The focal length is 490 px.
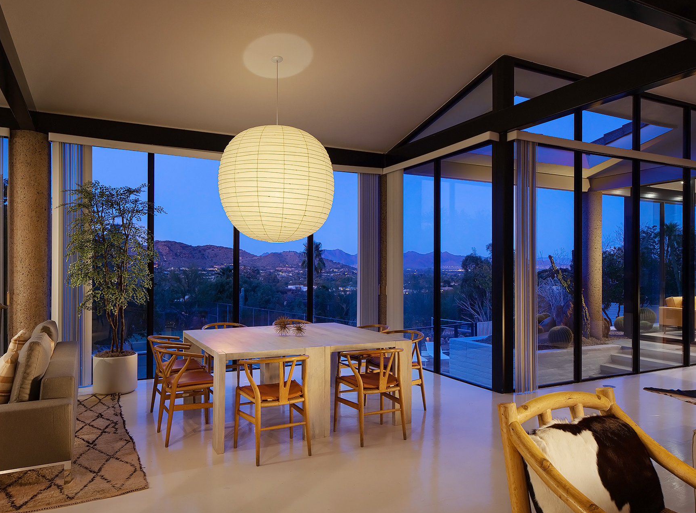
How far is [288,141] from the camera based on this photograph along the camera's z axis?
11.9ft

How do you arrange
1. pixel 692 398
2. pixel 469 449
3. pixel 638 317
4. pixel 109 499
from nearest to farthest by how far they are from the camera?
pixel 109 499 → pixel 469 449 → pixel 692 398 → pixel 638 317

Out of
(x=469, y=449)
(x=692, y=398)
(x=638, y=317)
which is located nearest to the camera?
(x=469, y=449)

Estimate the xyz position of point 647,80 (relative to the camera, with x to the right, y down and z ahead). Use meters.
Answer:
(2.28, -1.34, 3.76)

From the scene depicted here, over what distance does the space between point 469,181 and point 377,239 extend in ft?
6.31

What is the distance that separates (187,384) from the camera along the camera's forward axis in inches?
152

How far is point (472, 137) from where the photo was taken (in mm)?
5554

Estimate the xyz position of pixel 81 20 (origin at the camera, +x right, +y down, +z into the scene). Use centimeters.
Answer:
(-229, -203, 422)

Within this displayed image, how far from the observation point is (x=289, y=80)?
5297mm

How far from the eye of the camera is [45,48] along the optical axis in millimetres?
4444

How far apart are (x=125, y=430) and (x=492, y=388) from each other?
3.68m

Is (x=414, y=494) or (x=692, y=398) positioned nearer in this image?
(x=414, y=494)

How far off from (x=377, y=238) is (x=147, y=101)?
11.9 ft

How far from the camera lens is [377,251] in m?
7.42

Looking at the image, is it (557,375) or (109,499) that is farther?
(557,375)

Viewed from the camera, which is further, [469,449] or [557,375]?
[557,375]

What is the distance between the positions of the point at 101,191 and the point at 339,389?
323cm

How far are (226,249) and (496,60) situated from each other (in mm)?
3950

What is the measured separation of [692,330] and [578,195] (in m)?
2.60

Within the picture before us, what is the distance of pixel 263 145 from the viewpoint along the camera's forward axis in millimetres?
3582

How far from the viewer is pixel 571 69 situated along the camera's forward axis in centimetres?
551

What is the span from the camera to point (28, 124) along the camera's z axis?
5010 mm

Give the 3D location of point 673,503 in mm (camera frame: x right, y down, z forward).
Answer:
(1907, 1445, 2918)
